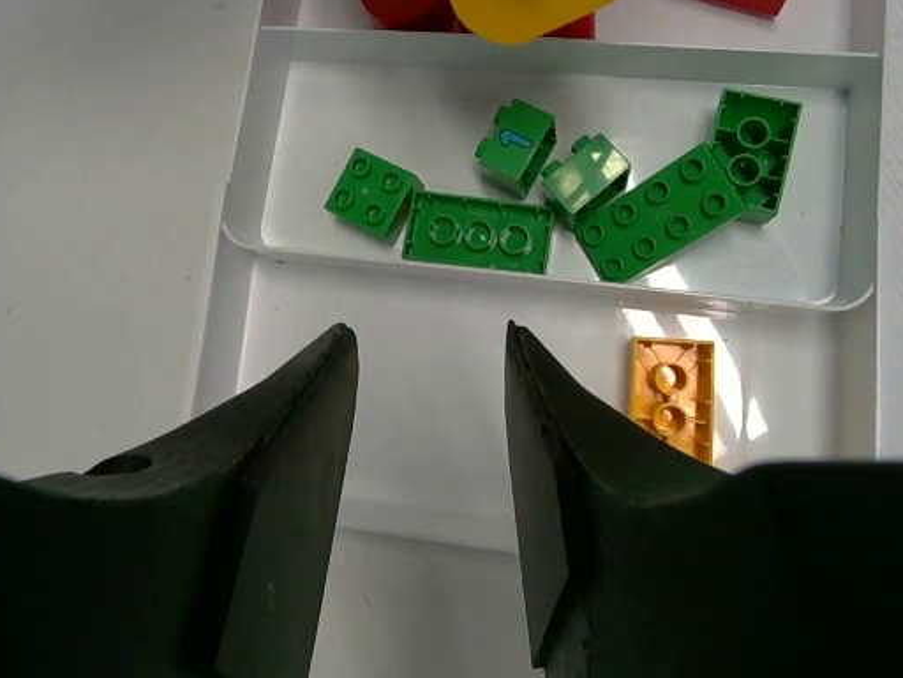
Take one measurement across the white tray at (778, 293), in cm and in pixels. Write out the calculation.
Physical size ~ 26.7 cm
Edge pixels: (232, 179), (875, 196)
Size in pixels = sqrt((875 - 232)**2 + (196 - 179)**2) = 643 px
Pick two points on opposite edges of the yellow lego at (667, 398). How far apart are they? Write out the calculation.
Physical size ~ 3.2 cm
Edge pixels: (630, 397), (713, 401)
Size in pixels = sqrt((713 - 630)**2 + (401 - 397)**2) = 83 px
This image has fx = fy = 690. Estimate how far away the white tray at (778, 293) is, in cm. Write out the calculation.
Depth = focal length * physical size / size in pixels = 690 * 26.7 / 643 = 28.7 cm
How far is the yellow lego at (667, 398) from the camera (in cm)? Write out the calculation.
Depth = focal length * physical size / size in pixels = 690 * 3.2 / 83 = 26.6 cm
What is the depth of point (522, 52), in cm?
30.6
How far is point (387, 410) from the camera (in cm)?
31.1
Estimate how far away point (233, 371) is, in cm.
32.2
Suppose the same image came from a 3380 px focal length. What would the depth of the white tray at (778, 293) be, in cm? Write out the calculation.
Depth = focal length * physical size / size in pixels = 3380 * 26.7 / 643 = 140.4 cm
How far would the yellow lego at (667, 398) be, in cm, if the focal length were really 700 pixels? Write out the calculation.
Depth = focal length * physical size / size in pixels = 700 * 3.2 / 83 = 27.0 cm
